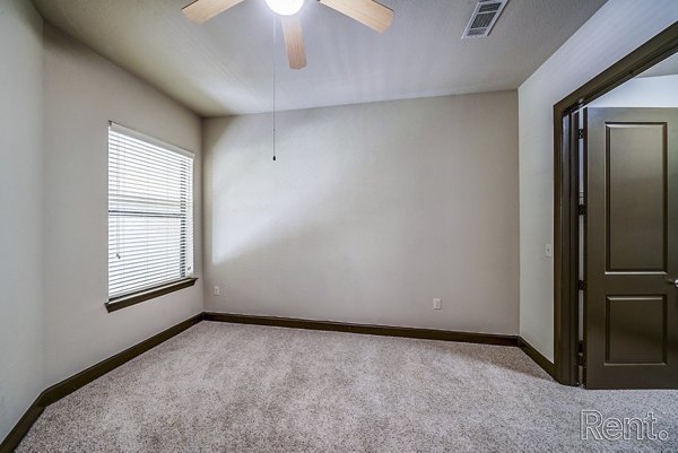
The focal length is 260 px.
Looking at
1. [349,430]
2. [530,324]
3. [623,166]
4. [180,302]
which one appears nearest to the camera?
[349,430]

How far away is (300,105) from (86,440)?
3.30 meters

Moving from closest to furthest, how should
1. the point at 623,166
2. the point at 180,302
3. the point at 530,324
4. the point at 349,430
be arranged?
1. the point at 349,430
2. the point at 623,166
3. the point at 530,324
4. the point at 180,302

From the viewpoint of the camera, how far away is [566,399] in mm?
1875

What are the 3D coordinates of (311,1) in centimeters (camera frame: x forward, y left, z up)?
(161, 17, 141)

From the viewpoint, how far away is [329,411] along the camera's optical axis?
69.1 inches

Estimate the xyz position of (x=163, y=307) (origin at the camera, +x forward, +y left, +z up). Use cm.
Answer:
(281, 192, -89)

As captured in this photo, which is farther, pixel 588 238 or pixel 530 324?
pixel 530 324

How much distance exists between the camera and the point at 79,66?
2.02m

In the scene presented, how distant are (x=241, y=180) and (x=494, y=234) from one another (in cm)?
305

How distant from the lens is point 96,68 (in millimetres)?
2135

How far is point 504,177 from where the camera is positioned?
2695 mm

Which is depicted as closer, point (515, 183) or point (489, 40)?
point (489, 40)

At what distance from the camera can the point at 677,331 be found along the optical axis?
1892 mm

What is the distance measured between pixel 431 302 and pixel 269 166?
2.52m

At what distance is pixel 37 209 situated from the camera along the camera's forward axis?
1735 mm

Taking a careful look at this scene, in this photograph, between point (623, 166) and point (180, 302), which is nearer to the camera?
point (623, 166)

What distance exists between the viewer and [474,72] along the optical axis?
7.79ft

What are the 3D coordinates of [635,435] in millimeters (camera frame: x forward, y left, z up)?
(1568, -1806, -1273)

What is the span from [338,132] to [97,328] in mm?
2971

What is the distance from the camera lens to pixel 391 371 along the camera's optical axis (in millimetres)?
2258

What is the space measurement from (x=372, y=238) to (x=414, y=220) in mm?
514

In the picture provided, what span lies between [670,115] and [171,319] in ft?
15.8
